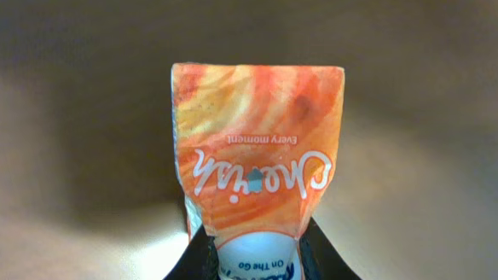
Shift needed to aim at the packet at pixel (257, 113), excluding any forward motion (metres)? Just the number. Count right and up as positive.
Answer: (0.001, 0.046)
